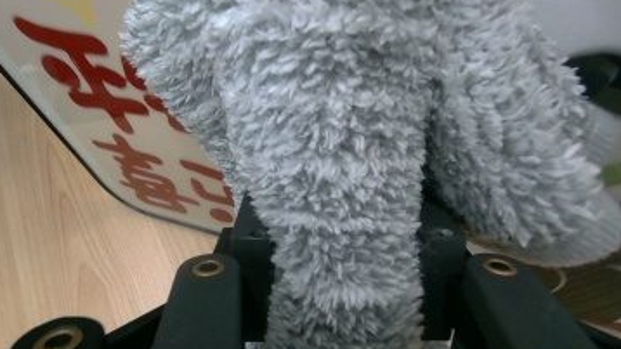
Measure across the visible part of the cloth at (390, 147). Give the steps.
True span ≈ 6.2 cm
Endpoints: (253, 197), (578, 80)
Apparent span = √((578 − 253)² + (197 − 80)²) = 345 px
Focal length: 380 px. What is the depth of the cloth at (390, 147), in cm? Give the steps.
Distance = focal length × true span ÷ apparent span = 380 × 6.2 ÷ 345 = 6.8 cm
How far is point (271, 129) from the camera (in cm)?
7.0
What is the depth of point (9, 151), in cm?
29.3
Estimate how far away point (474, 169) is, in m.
0.075
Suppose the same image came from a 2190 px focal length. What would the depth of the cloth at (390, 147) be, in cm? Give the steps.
Distance = focal length × true span ÷ apparent span = 2190 × 6.2 ÷ 345 = 39.4 cm
